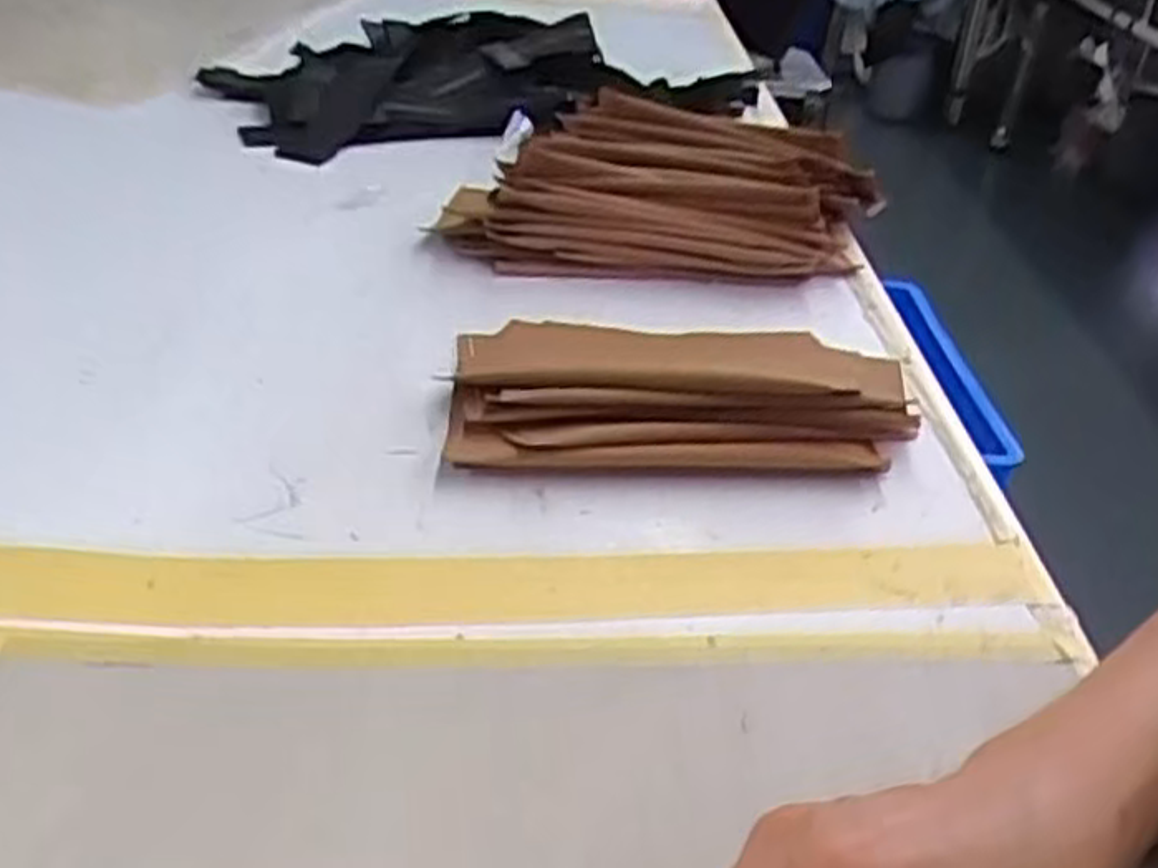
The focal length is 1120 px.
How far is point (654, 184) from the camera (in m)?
0.669
